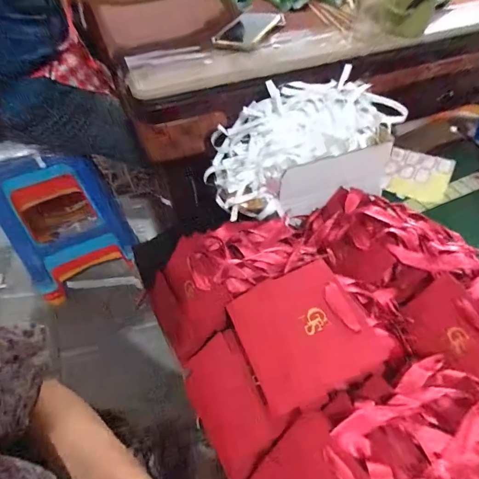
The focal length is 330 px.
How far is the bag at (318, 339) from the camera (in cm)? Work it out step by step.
Endpoints: (268, 407), (392, 340)
Real size ≈ 16.8 cm
Size in the image = √((392 - 268)² + (407 - 340)²) = 141 px
Distance = focal length · real size / size in the image = 330 · 16.8 / 141 = 39.3 cm
